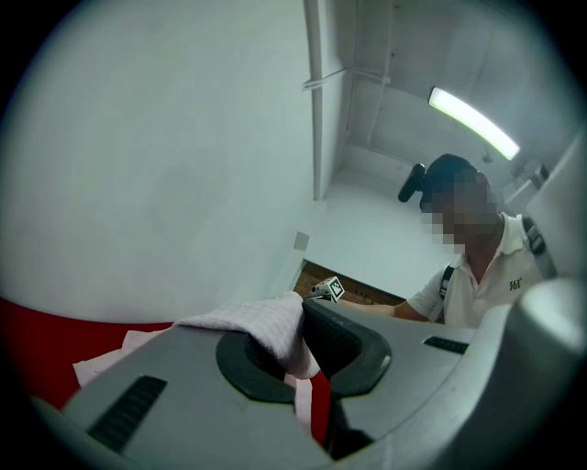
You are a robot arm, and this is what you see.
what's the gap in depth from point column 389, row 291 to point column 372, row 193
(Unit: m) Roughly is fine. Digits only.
0.5
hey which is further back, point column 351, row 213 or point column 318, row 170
point column 351, row 213
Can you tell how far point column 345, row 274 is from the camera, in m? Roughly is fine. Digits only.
1.5
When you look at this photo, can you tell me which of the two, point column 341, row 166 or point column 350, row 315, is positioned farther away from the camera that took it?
point column 341, row 166
